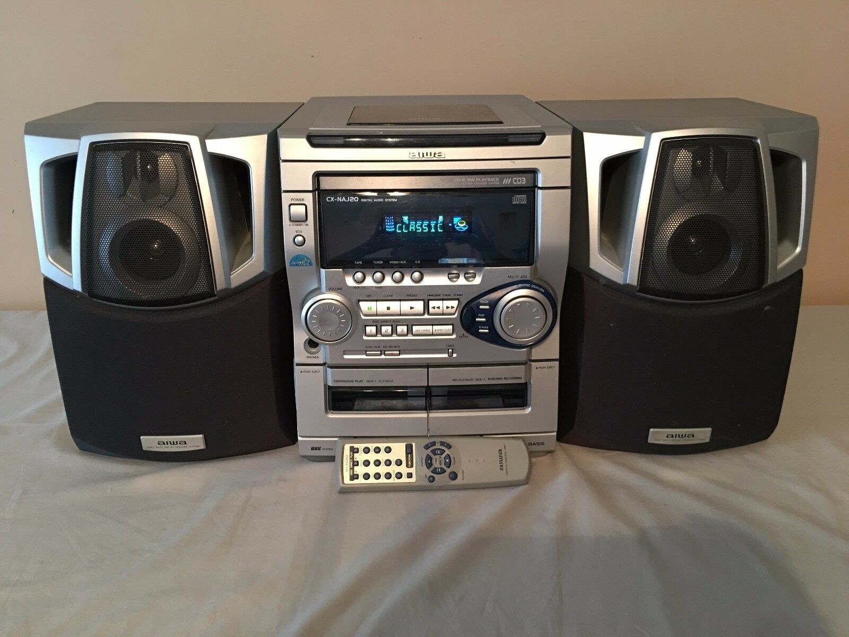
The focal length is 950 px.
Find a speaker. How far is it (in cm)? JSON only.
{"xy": [165, 276], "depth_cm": 86.0}
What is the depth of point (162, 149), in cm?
83.0
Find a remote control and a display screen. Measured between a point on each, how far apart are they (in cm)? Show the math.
Remote control: pixel (431, 463), depth ~ 89.1 cm
Display screen: pixel (427, 227), depth ~ 86.3 cm
Difference across the image ~ 21.9 cm
Depth difference = 89.1 - 86.3 = 2.8 cm
Straight-line distance = sqrt(difference across the image**2 + depth difference**2) = sqrt(21.9**2 + 2.8**2) = 22.1 cm
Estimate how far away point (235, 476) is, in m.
0.910
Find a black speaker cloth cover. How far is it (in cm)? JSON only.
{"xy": [673, 365], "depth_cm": 89.5}
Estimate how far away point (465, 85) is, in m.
1.174
